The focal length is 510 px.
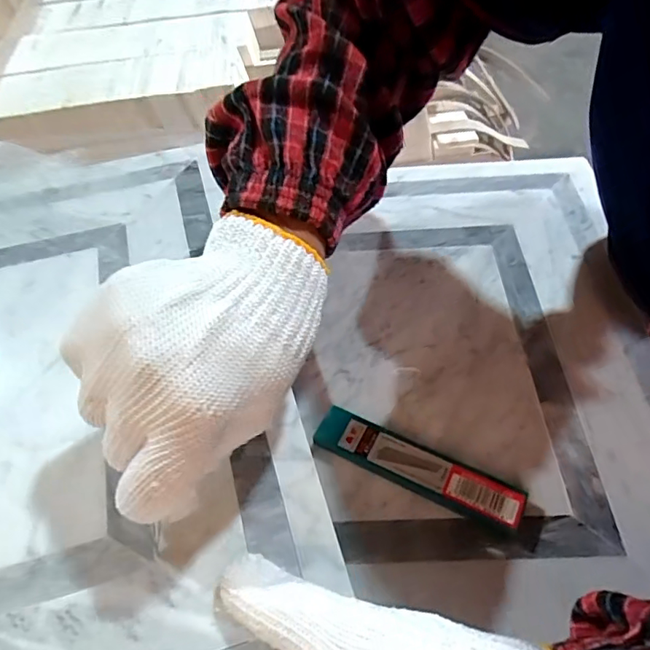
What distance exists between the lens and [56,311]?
319 millimetres

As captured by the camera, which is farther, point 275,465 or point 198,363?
point 275,465

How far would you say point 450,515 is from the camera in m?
0.267

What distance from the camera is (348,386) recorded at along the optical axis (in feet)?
1.042

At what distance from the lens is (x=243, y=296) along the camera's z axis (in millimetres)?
213

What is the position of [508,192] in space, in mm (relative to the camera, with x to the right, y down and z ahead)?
(149, -108, 418)

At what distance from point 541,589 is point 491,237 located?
239 millimetres

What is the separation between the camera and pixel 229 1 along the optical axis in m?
1.075

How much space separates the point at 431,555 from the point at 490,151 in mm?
967

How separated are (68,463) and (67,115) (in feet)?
2.727

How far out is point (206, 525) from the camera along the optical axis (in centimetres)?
24.1

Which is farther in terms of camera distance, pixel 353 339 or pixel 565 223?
pixel 565 223

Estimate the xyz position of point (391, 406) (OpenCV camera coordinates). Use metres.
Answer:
(0.040, 0.049, 0.306)

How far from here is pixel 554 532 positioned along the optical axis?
258 millimetres

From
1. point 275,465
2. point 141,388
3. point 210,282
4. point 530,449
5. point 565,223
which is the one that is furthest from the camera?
point 565,223

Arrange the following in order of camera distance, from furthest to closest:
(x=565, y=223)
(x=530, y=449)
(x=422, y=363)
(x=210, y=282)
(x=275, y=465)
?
(x=565, y=223), (x=422, y=363), (x=530, y=449), (x=275, y=465), (x=210, y=282)

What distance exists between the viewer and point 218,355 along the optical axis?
0.198m

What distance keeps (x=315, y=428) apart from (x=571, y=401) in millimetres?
151

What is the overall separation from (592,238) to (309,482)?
0.923 feet

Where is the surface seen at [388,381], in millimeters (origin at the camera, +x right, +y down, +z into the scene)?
(39, 35, 317)

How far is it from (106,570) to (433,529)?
0.516 feet

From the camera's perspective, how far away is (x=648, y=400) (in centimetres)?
29.8

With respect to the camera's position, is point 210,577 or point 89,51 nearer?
point 210,577
